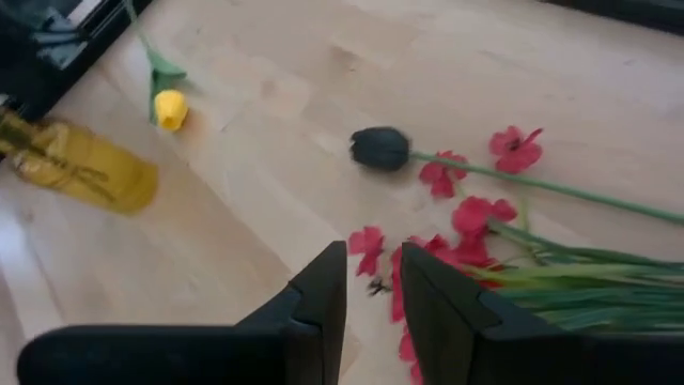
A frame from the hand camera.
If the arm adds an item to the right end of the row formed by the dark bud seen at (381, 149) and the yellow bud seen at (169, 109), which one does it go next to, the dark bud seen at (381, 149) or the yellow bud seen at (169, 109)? the dark bud
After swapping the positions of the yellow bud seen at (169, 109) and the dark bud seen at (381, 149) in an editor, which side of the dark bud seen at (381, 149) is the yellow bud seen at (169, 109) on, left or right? right
